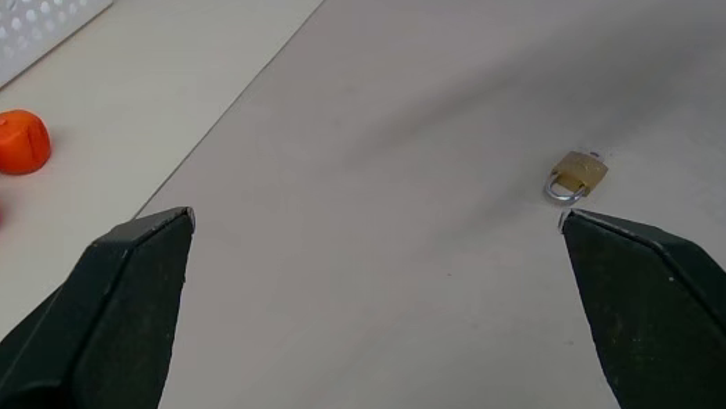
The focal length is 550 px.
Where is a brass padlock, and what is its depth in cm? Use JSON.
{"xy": [581, 171], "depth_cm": 29.6}
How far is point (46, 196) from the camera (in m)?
0.303
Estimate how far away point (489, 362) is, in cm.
22.0
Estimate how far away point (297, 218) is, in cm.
28.3
